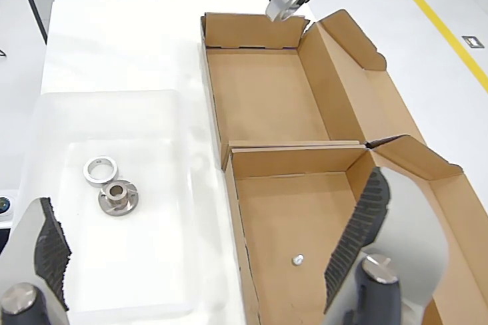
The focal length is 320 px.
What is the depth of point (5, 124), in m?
1.40
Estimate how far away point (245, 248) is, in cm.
38.6
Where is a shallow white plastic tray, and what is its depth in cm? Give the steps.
Pixel: (135, 266)
Endpoints: (94, 92), (114, 322)
Size in the image = sqrt((114 - 94)^2 + (322 - 92)^2) = 231 px
True size ≈ 30.6 cm
Depth = focal length * true size / size in the image = 320 * 30.6 / 231 = 42.4 cm
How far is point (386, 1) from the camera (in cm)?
221.8
